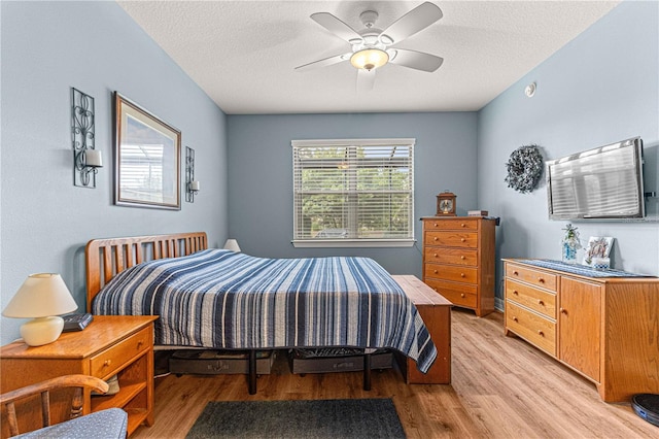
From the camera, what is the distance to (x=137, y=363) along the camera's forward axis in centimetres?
171

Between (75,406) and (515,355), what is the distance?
9.90ft

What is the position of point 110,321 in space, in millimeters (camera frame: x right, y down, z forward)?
(-1219, 565, 1688)

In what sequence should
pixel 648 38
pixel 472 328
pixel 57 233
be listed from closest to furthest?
1. pixel 57 233
2. pixel 648 38
3. pixel 472 328

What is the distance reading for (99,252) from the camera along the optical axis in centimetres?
196

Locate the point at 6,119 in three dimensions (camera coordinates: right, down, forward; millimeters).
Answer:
(-1513, -470, 1420)

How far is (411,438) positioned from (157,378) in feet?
6.00

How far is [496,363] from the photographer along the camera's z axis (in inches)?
97.5

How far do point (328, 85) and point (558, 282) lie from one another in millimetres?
2977

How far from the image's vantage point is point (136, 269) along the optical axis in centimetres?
202

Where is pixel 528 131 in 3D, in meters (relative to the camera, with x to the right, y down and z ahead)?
(2.26, -1.00, 3.44)

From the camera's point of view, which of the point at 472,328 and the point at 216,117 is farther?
the point at 216,117

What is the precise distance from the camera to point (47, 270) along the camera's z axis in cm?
163

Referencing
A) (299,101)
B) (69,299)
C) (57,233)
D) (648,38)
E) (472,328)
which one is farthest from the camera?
(299,101)

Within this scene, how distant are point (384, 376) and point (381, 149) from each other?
3199mm

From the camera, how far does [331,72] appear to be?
10.6ft

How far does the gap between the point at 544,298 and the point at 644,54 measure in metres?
1.90

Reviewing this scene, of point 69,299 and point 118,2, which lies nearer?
point 69,299

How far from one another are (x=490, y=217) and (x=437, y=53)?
208 cm

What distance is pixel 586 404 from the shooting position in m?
1.93

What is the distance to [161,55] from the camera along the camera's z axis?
2.78m

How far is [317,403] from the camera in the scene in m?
1.95

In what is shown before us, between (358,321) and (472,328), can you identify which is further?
(472,328)
